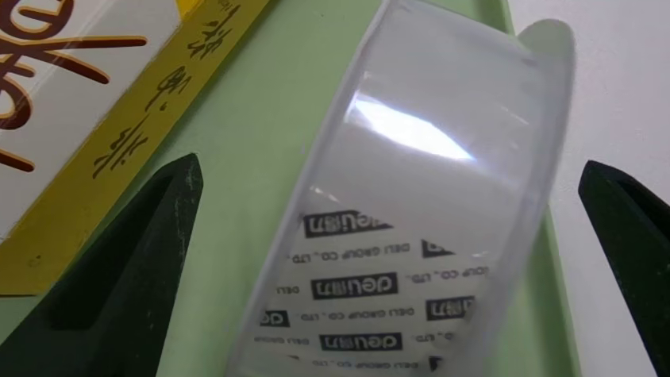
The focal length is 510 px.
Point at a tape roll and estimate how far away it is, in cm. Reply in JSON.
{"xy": [392, 270], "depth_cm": 7.7}
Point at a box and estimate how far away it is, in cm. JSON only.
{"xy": [43, 44], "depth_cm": 11.5}
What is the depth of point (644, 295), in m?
0.098
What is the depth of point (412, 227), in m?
0.076
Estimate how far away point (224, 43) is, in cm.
15.7
